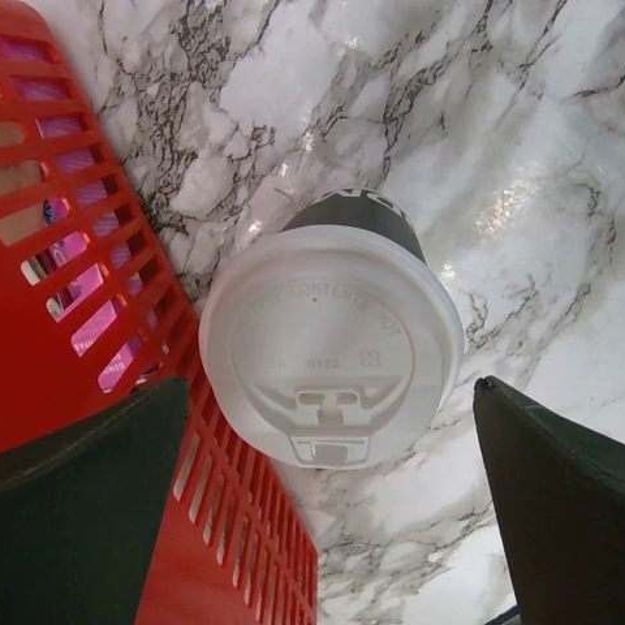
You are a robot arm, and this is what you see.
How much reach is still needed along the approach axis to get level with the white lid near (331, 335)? About 0.5 in along the axis.
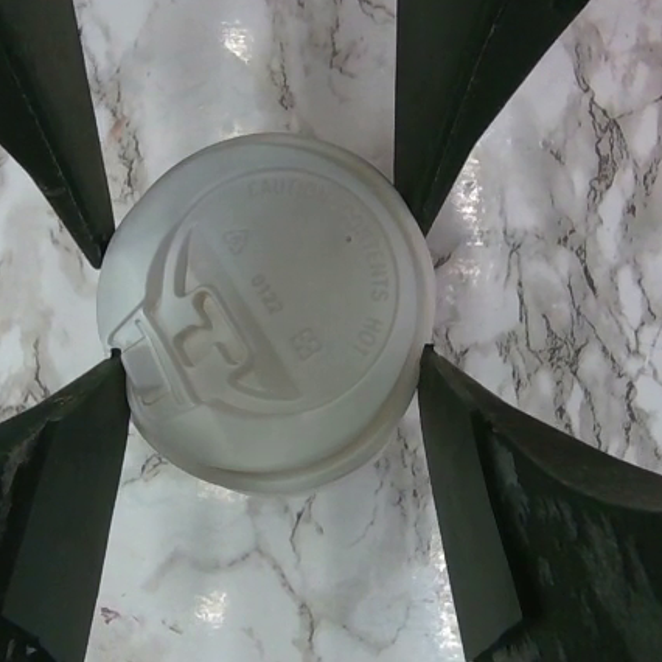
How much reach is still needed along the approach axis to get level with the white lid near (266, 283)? About 0.5 in along the axis.
